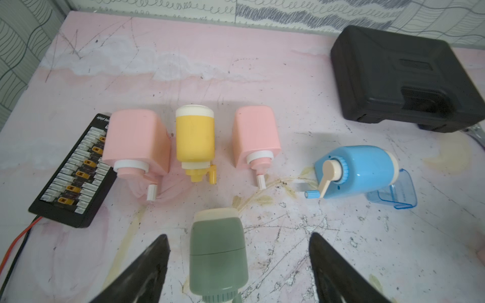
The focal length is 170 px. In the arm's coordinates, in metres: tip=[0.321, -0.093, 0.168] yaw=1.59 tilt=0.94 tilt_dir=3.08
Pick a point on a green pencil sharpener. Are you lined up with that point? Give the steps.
Green pencil sharpener: at (218, 275)
Spot straight below the gripper: (231, 241)
Error right in the picture ≈ -0.011 m
Error up in the picture ≈ -0.024 m
Picture right, in the arm's axes = (cos(yaw), sin(yaw)) = (cos(1.59), sin(1.59)) = (-0.019, 1.000)
Picture up, in the arm's axes = (-sin(yaw), cos(yaw)) = (-1.000, -0.019)
Move = error right × picture right + error up × picture up = -0.011 × (-0.019, 1.000) + (-0.024) × (-1.000, -0.019) = (0.024, -0.011) m
Goal = tip + move = (0.321, -0.093) + (0.024, -0.011) = (0.345, -0.104) m
Distance to move = √(0.024² + (-0.011)²) = 0.026 m
Lined up (within 0.02 m)? 0.026 ≥ 0.02, so no
